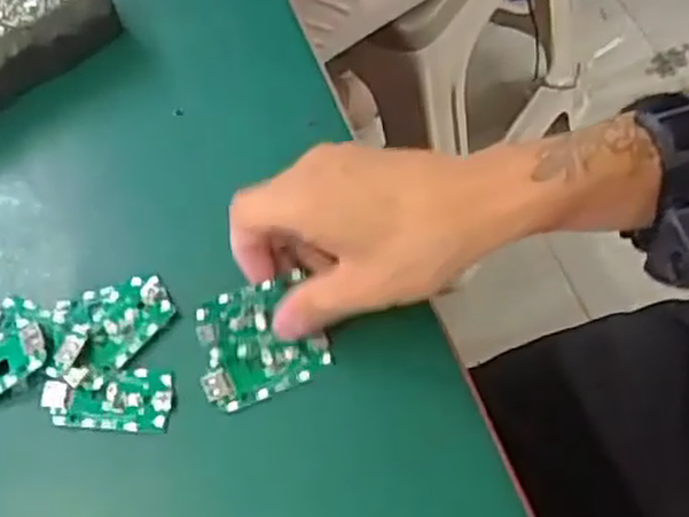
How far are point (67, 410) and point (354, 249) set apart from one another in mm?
168

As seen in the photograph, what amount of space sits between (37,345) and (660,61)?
1.167 meters

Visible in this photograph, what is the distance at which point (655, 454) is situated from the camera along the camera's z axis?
53.6cm

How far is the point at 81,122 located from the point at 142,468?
22.5 cm

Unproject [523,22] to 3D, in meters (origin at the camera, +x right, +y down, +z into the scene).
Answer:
(0.256, -0.339, 1.217)

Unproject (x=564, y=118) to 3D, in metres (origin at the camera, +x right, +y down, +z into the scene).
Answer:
(0.318, -0.202, 1.230)

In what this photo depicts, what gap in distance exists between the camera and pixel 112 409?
412 mm

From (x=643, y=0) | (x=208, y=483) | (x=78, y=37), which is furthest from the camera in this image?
(x=643, y=0)

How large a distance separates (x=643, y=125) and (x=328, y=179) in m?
0.145

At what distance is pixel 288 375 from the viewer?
41.4 cm

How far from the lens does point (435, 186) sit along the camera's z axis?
368 millimetres

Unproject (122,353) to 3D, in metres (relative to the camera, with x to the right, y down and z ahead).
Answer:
(-0.113, 0.048, 0.424)

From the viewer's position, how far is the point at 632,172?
14.87 inches

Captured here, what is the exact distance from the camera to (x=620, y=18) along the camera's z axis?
1.371 meters

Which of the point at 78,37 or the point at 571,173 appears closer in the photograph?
the point at 571,173

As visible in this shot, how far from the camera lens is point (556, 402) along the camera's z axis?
56.6 cm

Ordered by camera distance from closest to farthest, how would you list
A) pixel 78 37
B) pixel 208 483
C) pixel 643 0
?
1. pixel 208 483
2. pixel 78 37
3. pixel 643 0

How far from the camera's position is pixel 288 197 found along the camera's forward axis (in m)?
0.374

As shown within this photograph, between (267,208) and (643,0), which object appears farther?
(643,0)

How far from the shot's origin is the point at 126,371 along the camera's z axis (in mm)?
420

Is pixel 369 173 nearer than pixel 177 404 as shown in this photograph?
Yes

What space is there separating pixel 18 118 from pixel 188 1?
5.47 inches

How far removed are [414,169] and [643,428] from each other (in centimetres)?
27.2
